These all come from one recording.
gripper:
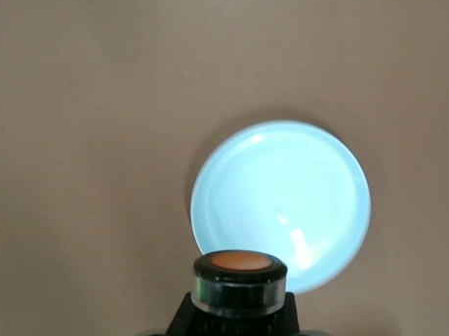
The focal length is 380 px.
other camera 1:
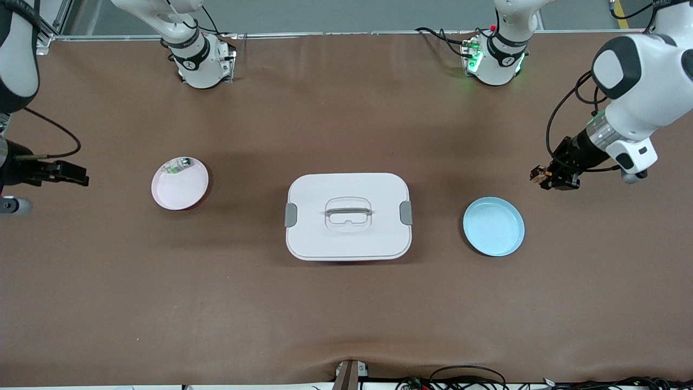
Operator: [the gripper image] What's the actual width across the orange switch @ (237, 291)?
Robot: 3.4 centimeters
